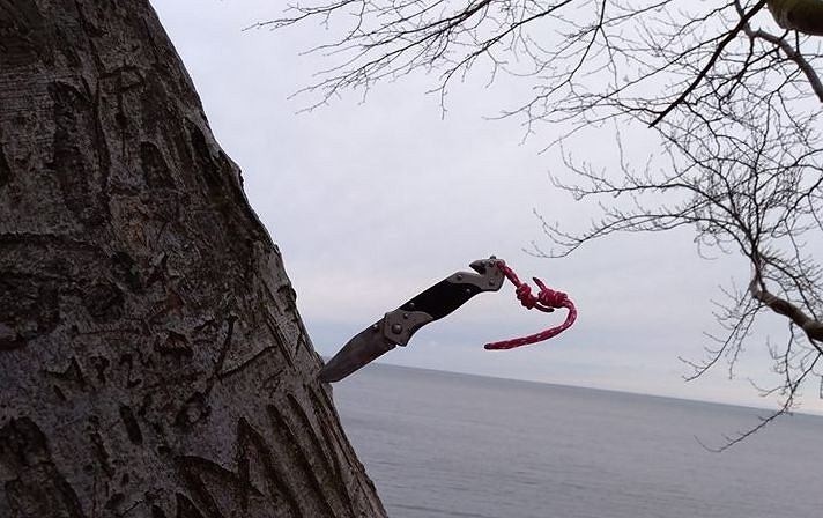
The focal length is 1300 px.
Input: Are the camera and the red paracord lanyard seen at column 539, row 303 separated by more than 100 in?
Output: nope
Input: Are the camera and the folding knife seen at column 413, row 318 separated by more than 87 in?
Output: nope
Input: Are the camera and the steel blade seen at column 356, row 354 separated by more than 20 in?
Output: yep
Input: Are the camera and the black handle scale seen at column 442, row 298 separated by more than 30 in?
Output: yep
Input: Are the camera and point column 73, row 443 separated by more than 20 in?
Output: yep
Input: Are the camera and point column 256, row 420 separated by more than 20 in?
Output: yep
